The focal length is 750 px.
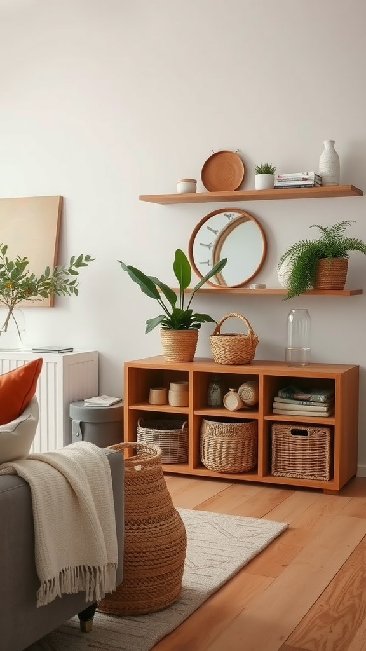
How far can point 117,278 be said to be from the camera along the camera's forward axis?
4.70 m

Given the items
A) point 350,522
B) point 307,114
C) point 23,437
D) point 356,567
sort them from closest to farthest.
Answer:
point 23,437 < point 356,567 < point 350,522 < point 307,114

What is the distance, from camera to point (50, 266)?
4.84 m

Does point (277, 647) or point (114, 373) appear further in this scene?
point (114, 373)

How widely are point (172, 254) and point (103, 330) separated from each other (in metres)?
0.68

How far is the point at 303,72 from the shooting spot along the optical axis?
4.16 metres

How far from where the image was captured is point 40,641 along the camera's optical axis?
2.21 meters

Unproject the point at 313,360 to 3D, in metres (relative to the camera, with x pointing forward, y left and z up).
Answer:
(4.22, -0.73, -0.19)

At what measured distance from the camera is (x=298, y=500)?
369cm

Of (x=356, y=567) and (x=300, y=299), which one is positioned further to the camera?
(x=300, y=299)

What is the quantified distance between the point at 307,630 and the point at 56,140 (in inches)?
140

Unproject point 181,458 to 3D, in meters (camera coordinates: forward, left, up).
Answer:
(4.20, 0.01, -0.74)

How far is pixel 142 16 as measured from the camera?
179 inches

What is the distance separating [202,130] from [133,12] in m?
0.89

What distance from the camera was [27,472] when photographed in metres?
1.94

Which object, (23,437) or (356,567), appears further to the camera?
(356,567)

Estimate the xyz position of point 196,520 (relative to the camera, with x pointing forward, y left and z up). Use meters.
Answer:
(3.30, -0.06, -0.86)

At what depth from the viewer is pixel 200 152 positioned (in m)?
4.43

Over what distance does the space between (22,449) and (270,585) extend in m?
1.10

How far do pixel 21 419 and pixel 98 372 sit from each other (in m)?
2.78

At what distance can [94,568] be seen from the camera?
6.82ft

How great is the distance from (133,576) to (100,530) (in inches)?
14.3

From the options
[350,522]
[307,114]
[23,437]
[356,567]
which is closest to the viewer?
[23,437]
